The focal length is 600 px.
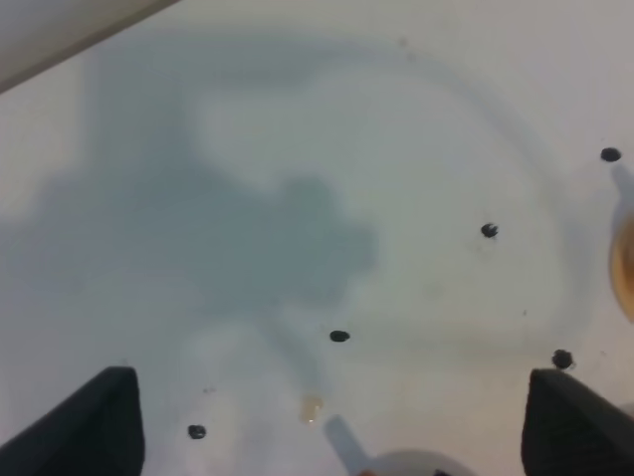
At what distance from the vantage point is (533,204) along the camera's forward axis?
319 millimetres

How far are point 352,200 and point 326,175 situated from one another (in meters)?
0.019

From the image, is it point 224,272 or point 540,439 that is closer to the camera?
point 540,439

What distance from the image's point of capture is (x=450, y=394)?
29.2 centimetres

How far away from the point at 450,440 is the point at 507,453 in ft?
0.087

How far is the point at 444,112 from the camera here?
1.086 ft

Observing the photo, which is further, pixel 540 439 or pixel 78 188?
pixel 78 188

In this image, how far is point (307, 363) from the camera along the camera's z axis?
0.295 metres

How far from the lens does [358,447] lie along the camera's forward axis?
285mm

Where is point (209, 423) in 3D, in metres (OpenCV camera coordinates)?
(-0.051, 0.087, 0.287)

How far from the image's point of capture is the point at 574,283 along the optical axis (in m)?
0.307

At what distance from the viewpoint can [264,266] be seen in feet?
1.008

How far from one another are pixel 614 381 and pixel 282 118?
21.2cm

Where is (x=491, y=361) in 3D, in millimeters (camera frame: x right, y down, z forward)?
(85, 60, 296)

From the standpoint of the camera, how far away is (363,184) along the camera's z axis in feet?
1.050

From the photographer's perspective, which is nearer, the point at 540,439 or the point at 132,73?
the point at 540,439

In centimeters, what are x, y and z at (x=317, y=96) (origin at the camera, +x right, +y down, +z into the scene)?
(0.0, -7.8, 33.2)

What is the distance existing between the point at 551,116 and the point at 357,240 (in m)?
0.127

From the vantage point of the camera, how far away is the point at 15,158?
0.320 meters

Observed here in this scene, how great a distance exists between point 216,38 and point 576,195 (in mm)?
212

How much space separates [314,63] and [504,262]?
0.148m
